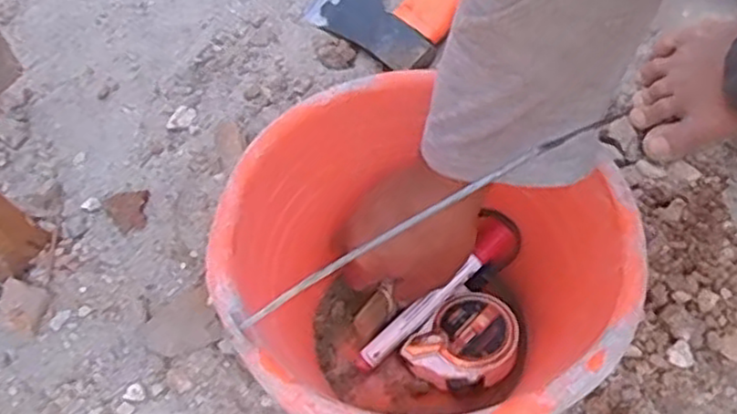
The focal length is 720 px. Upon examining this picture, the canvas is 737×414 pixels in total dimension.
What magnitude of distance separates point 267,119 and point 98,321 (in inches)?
8.66

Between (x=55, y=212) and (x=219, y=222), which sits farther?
(x=55, y=212)

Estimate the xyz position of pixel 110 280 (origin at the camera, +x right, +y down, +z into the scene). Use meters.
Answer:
(-0.209, 0.060, 0.585)

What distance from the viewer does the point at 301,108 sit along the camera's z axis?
0.468 metres

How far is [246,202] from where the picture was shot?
43.4 centimetres

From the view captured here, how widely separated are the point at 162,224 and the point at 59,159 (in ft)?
0.381

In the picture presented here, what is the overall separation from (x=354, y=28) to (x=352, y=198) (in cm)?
20.9

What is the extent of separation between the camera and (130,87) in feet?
2.140

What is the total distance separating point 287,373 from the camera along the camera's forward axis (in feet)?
1.210

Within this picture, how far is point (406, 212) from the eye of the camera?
1.533ft

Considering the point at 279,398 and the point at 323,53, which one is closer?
the point at 279,398

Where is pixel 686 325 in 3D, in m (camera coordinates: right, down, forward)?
(0.234, 0.087, 0.531)

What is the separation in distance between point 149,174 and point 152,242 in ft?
0.212

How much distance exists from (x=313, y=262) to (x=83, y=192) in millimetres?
230

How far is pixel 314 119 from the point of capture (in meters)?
0.467

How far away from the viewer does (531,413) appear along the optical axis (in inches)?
14.05

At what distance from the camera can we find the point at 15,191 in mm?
617

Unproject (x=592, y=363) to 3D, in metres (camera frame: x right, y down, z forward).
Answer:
(0.115, 0.080, 0.370)

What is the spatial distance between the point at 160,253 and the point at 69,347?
0.100 meters

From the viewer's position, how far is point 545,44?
1.085 feet

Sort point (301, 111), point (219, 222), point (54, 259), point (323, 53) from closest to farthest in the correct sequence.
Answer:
point (219, 222) < point (301, 111) < point (54, 259) < point (323, 53)

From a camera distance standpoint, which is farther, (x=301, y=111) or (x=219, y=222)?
(x=301, y=111)

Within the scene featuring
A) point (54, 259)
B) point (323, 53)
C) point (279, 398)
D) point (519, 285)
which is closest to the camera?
point (279, 398)
